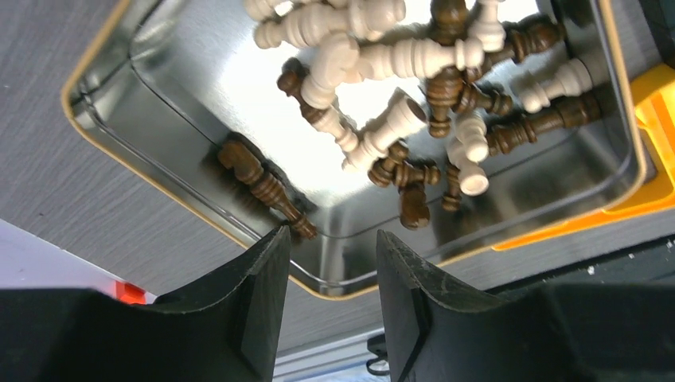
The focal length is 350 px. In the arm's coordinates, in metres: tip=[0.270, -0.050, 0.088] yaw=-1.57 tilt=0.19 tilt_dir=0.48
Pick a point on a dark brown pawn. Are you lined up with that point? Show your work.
Dark brown pawn: at (415, 215)
Going straight down, the gripper lands at: (340, 155)
Offset right in the image: about 0.044 m
Offset up in the image: about -0.024 m
Image right, in the arm's axes = (cos(yaw), sin(yaw)) = (cos(-1.57), sin(-1.57)) = (0.001, -1.000)
Image up, in the arm's axes = (-sin(yaw), cos(yaw)) = (1.000, 0.001)
Move = offset right * image right + offset up * image up = 0.044 * (0.001, -1.000) + (-0.024) * (1.000, 0.001) = (-0.024, -0.044) m
New position = tip + move = (0.270, -0.050) + (-0.024, -0.044) = (0.246, -0.094) m
Distance to move = sqrt((-0.024)^2 + (-0.044)^2) = 0.050 m
Lined up (within 0.02 m)? 0.050 >= 0.02, so no
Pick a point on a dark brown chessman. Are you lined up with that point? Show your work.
Dark brown chessman: at (237, 158)
Going straight down, the gripper lands at: (340, 155)
Offset right in the image: about -0.060 m
Offset up in the image: about -0.004 m
Image right, in the arm's axes = (cos(yaw), sin(yaw)) = (cos(-1.57), sin(-1.57)) = (0.001, -1.000)
Image up, in the arm's axes = (-sin(yaw), cos(yaw)) = (1.000, 0.001)
Move = offset right * image right + offset up * image up = -0.060 * (0.001, -1.000) + (-0.004) * (1.000, 0.001) = (-0.004, 0.060) m
New position = tip + move = (0.270, -0.050) + (-0.004, 0.060) = (0.266, 0.010) m
Distance to move = sqrt((-0.004)^2 + 0.060^2) = 0.060 m
Lined up (within 0.02 m)? 0.060 >= 0.02, so no
